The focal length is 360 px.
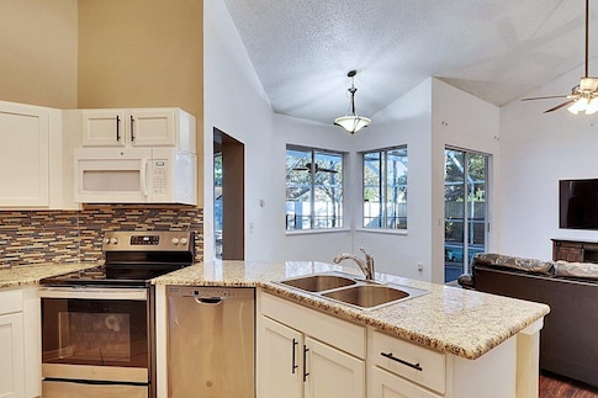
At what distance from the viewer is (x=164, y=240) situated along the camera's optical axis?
2770 mm

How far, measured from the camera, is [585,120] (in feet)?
17.1

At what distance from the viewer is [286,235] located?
556 centimetres

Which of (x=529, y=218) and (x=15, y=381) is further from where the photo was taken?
(x=529, y=218)

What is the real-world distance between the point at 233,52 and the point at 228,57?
19cm

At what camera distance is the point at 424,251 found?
4.93 metres

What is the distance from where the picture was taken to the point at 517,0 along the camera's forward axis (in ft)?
11.7

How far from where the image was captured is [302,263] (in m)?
2.73

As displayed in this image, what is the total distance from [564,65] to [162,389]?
257 inches

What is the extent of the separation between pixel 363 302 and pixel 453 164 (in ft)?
14.3

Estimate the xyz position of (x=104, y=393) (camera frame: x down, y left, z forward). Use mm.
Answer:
(1189, 1175, 2316)

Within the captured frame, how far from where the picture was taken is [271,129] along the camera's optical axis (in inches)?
212

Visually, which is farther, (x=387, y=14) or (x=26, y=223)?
(x=387, y=14)

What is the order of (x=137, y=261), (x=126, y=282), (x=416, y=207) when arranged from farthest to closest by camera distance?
(x=416, y=207) > (x=137, y=261) > (x=126, y=282)

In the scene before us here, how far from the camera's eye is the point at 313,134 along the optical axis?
5.91 meters

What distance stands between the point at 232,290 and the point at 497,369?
1.46 meters

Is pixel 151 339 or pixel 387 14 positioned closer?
pixel 151 339

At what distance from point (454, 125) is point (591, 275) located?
3.47 metres

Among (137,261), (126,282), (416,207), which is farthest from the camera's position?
(416,207)

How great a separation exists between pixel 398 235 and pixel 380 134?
165 centimetres

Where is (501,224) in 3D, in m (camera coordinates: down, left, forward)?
(0.46, -3.63, 6.16)

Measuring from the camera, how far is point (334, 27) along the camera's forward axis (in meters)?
3.55

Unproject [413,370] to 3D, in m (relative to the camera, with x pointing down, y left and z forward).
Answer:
(0.63, -0.42, 1.29)
